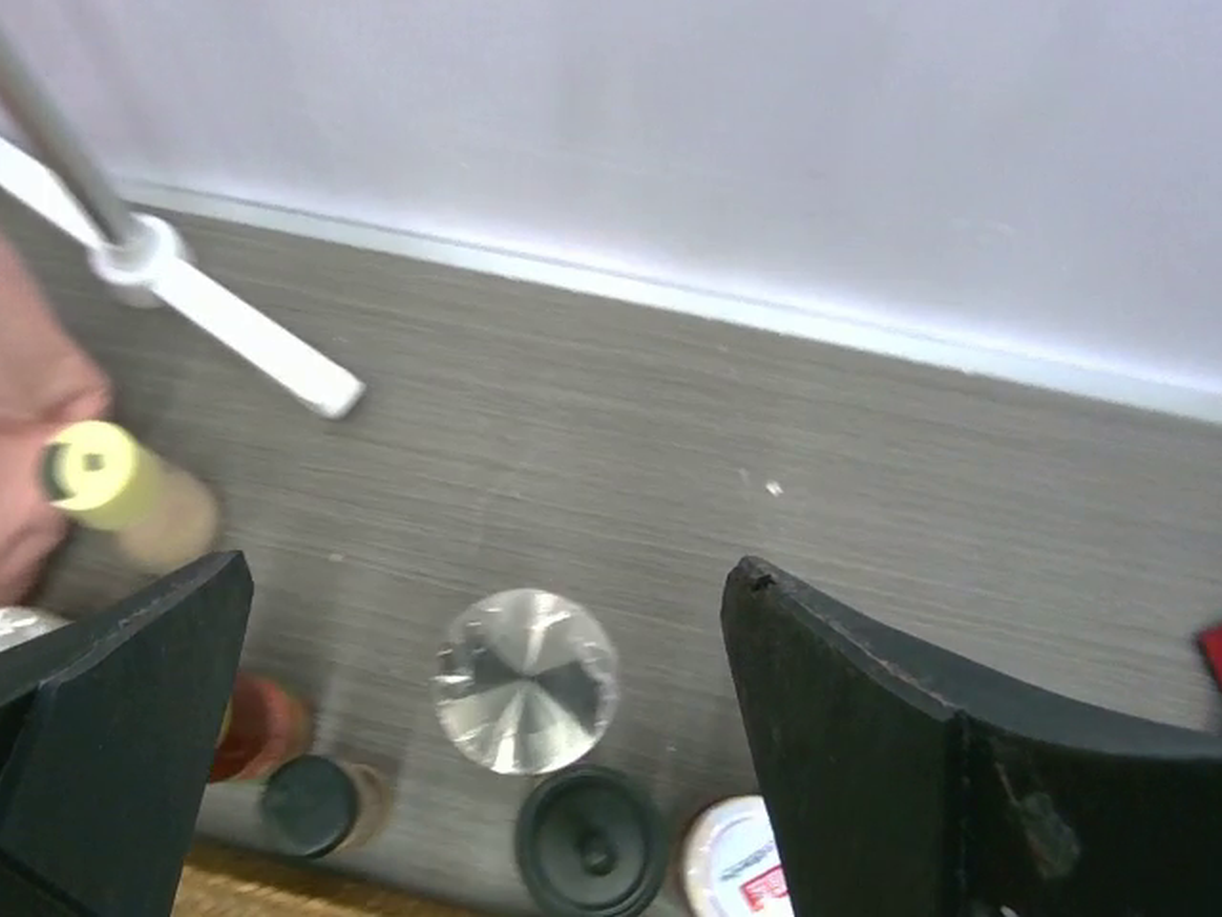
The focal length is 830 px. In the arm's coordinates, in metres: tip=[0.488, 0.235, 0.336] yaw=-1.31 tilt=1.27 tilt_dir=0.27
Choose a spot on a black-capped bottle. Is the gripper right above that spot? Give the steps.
Black-capped bottle: pixel (592, 841)
Going straight down, the gripper lands at: (500, 696)
Error right in the image ≈ 0.035 m
Error up in the image ≈ -0.051 m
Image right, in the arm's axes = (cos(yaw), sin(yaw)) = (cos(-1.31), sin(-1.31)) = (0.258, -0.966)
Image up, in the arm's axes = (-sin(yaw), cos(yaw)) = (0.966, 0.258)
Move = error right × image right + error up × image up = 0.035 × (0.258, -0.966) + (-0.051) × (0.966, 0.258) = (-0.040, -0.047) m
Target = tip + move = (0.488, 0.235) + (-0.040, -0.047) = (0.448, 0.188) m
Length of the move = √((-0.040)² + (-0.047)²) = 0.062 m
Lined up (within 0.02 m)? 0.062 ≥ 0.02, so no
